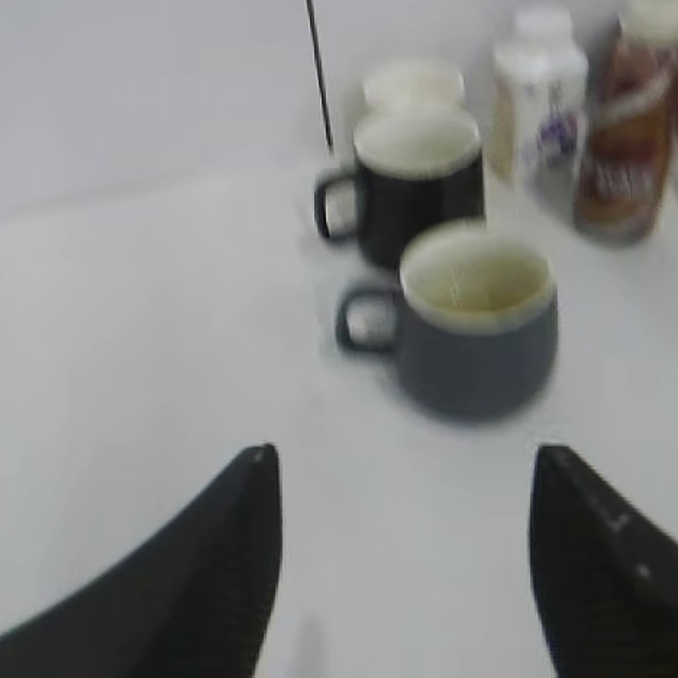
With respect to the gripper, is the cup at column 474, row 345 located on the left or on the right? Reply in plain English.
In this image, the cup at column 474, row 345 sits on the gripper's right.
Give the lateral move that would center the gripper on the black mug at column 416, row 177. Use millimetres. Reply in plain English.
The left/right gap between the gripper fingers and the black mug at column 416, row 177 measures 14 mm right.
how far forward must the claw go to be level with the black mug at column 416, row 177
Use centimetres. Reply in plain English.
Only counting the approach direction, the black mug at column 416, row 177 is forward of the fingertip plane by 32.7 cm.
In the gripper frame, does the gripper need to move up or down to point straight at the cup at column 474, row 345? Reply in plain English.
For pointing at the cup at column 474, row 345, the required vertical shift in the gripper's frame is down.
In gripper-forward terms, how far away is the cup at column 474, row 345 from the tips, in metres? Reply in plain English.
Projected onto the approach axis, the distance from the fingertips to the cup at column 474, row 345 comes to 0.205 m.
